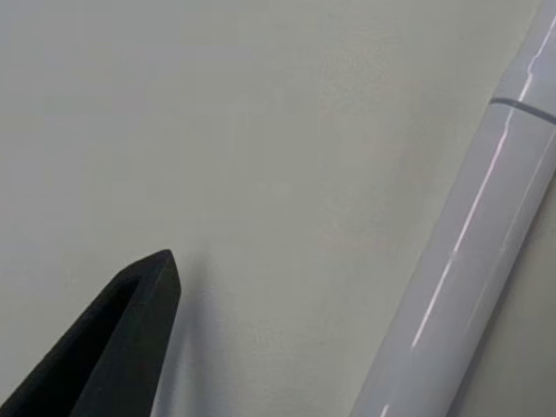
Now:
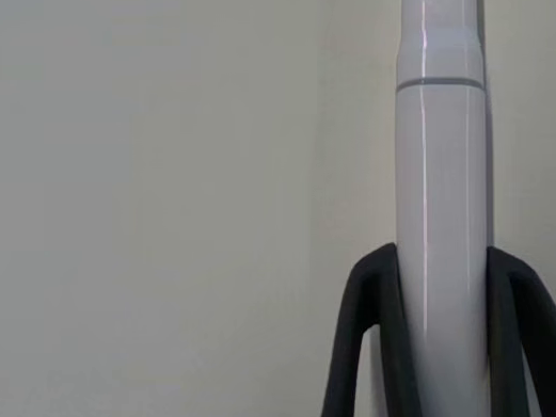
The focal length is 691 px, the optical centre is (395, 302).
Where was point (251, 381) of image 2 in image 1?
out of view
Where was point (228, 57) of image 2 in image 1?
out of view
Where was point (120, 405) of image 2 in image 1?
out of view
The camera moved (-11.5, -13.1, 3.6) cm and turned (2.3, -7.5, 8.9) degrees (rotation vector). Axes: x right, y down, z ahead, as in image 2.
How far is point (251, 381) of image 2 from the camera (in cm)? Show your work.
Match in image 1: out of view, so can't triangulate
Depth by eye ≈ 14.1 cm
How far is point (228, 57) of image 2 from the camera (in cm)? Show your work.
Match in image 1: out of view, so can't triangulate
Depth by eye ≈ 14.9 cm
